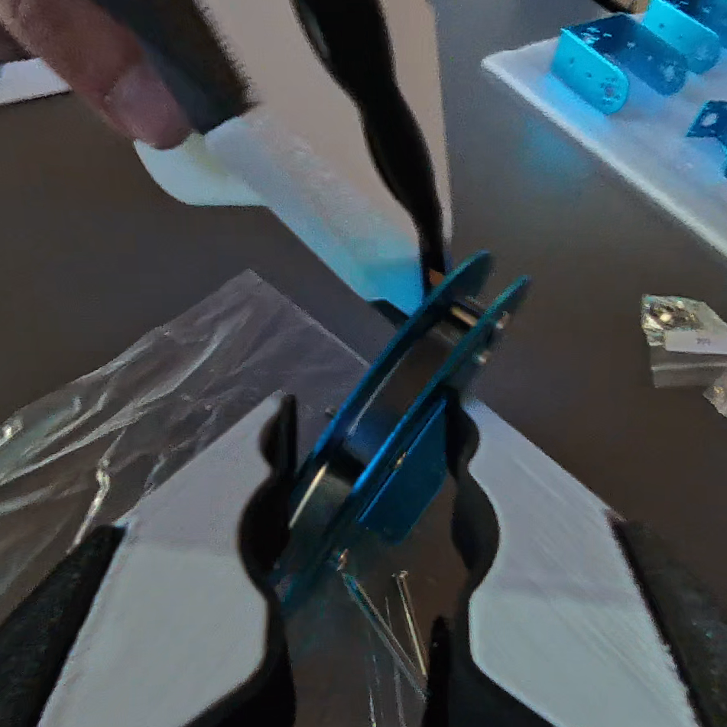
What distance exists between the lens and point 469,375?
0.142 m

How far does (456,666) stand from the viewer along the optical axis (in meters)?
0.068

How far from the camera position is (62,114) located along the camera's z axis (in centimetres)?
36.6

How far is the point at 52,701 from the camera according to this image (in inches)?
2.48

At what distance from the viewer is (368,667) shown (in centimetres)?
19.1

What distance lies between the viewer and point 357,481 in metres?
0.130

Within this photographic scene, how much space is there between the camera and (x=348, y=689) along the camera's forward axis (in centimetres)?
18.6

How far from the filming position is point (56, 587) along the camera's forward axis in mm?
79
